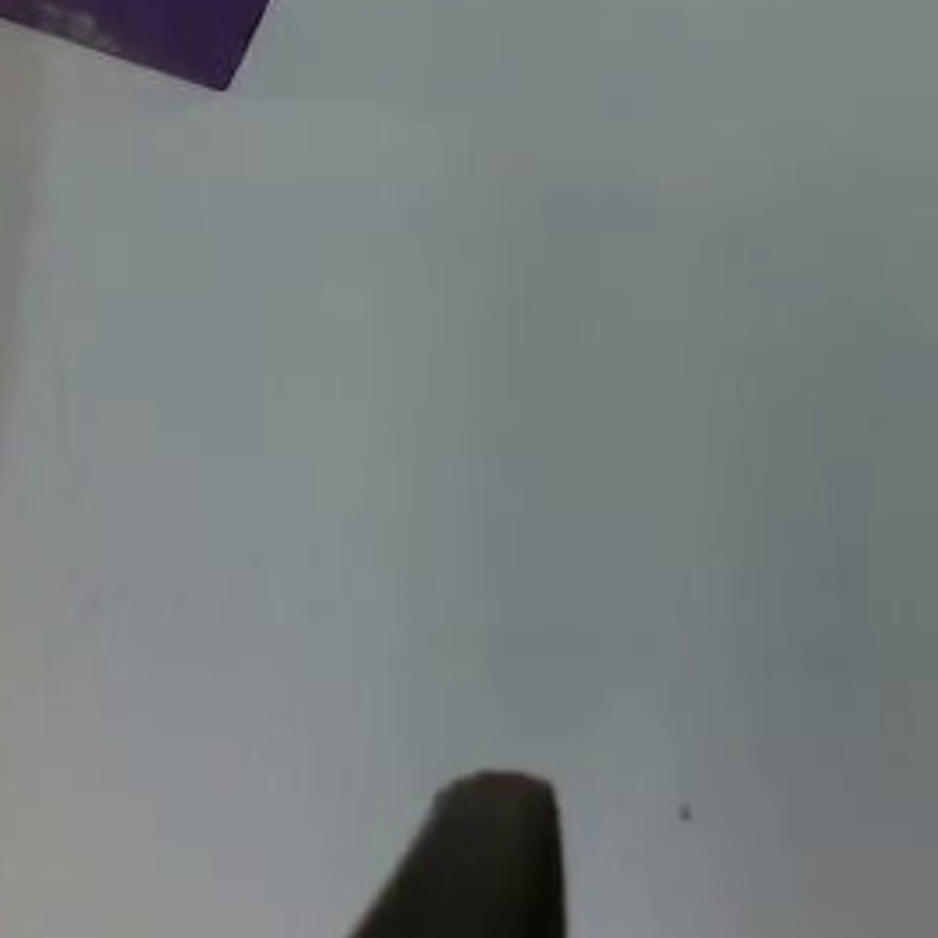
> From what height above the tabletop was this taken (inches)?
14.7 inches.
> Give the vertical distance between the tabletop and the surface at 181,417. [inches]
0.0 inches.
